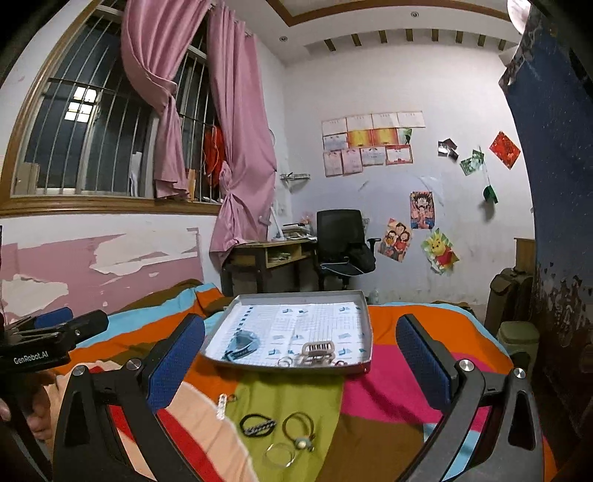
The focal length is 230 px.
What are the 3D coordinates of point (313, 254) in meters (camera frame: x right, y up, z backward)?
(0.138, -0.045, -2.067)

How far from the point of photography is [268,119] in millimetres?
2159

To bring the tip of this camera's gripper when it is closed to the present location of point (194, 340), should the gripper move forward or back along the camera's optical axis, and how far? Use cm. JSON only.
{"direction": "back", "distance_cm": 3.3}

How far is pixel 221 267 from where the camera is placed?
59.09 inches

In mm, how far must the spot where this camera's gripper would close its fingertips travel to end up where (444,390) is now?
90

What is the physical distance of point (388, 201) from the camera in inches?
82.48

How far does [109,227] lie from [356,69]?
9.539 ft

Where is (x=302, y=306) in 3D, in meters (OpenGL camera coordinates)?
(0.013, -0.148, -0.581)

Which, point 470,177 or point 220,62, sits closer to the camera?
point 220,62

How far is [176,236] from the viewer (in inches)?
47.01

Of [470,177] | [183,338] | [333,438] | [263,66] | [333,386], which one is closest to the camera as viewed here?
[183,338]

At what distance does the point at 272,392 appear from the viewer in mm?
358

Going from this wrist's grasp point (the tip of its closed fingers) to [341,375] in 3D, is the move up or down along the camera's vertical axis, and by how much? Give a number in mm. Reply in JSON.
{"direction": "down", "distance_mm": 190}

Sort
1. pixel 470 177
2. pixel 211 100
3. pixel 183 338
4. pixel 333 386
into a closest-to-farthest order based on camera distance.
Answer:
pixel 183 338
pixel 333 386
pixel 211 100
pixel 470 177

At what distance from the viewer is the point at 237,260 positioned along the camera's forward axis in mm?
1454

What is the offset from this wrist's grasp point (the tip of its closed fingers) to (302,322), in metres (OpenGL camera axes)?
(0.010, -0.134, -0.390)

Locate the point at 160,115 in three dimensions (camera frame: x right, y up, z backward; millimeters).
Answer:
(-814, 795, -984)

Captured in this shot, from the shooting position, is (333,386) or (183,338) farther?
(333,386)

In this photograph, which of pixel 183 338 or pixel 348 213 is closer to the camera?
pixel 183 338

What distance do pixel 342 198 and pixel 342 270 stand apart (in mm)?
896

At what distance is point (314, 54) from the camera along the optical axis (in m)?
2.251

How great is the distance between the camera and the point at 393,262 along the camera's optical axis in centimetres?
211.4

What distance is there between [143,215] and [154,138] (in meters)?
0.458

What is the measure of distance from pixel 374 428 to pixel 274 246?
1252 millimetres

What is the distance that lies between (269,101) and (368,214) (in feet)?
5.517

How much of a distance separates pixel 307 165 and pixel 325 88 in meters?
1.055

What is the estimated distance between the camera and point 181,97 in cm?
116.4
